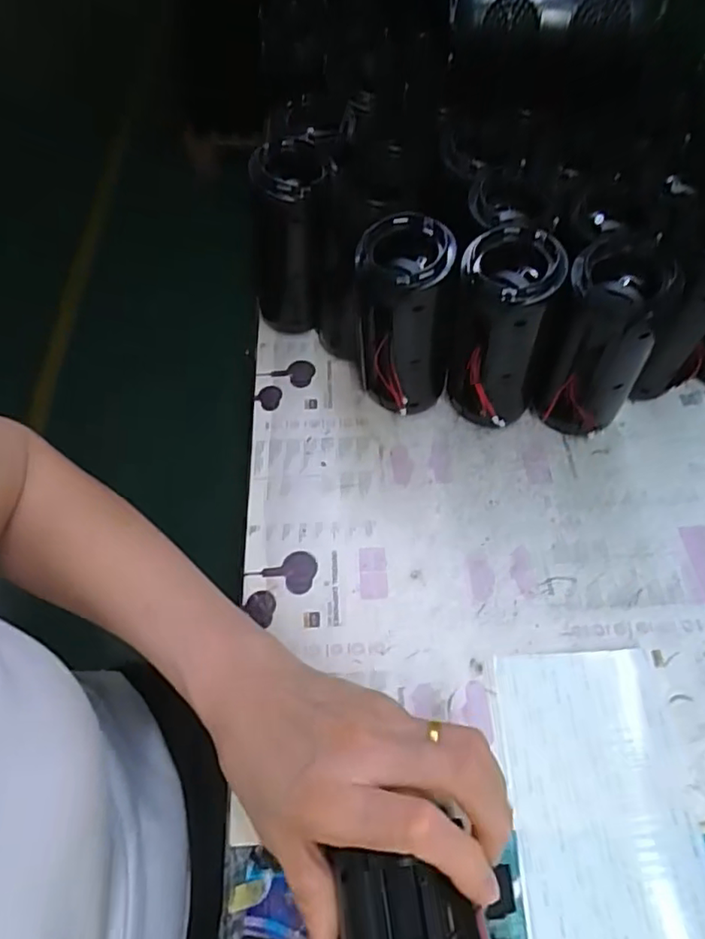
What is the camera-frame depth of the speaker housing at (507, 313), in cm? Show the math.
Opposite edges: (527, 225), (467, 420)
True size across the line of sight ≈ 14.2 cm
Size in pixels = √((527 − 467)² + (420 − 225)²) = 204 px
Focal length ≈ 600 px
Distance = focal length × true size ÷ size in pixels = 600 × 14.2 ÷ 204 = 41.8 cm
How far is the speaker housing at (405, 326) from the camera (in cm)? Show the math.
Opposite edges: (411, 212), (391, 411)
True size across the line of sight ≈ 14.1 cm
Size in pixels = √((411 − 391)² + (411 − 212)²) = 200 px
Distance = focal length × true size ÷ size in pixels = 600 × 14.1 ÷ 200 = 42.3 cm
